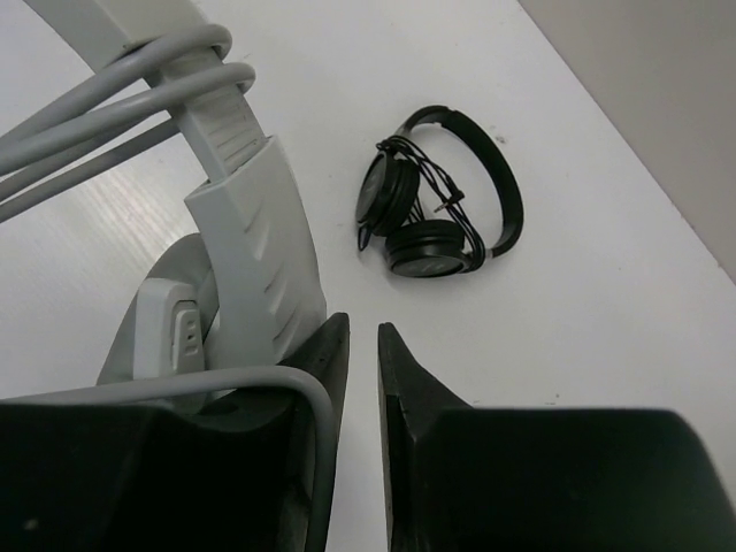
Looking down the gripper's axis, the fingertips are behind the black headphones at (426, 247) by 16.5cm.
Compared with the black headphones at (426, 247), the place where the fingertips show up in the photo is lower.
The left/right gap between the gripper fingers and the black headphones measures 4.3cm right.
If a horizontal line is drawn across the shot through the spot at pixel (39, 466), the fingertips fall above it.
